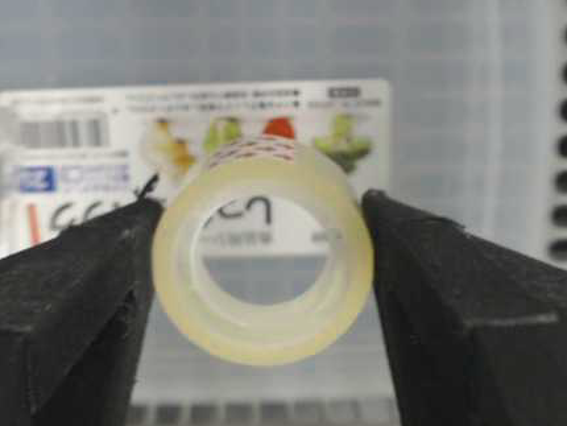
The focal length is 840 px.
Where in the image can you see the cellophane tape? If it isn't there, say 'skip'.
x=264, y=260
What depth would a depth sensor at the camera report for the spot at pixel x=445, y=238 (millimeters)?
approximately 128 millimeters
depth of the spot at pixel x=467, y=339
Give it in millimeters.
approximately 94 millimeters
